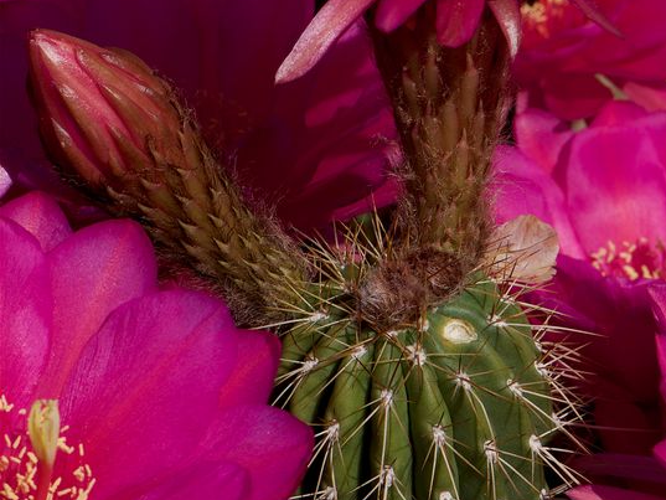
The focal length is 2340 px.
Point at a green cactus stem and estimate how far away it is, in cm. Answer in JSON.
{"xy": [421, 467], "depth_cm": 53.9}
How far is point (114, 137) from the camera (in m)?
0.532
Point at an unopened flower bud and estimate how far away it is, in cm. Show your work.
Pixel: (159, 171)
Opposite edges: (32, 35), (288, 308)
Size in the image = √((288 - 32)² + (308 - 35)²) = 374 px
Actual size ≈ 8.7 cm
Depth = focal length · actual size / size in the image = 2340 · 8.7 / 374 = 54.4 cm
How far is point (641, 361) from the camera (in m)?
0.602
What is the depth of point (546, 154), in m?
0.656
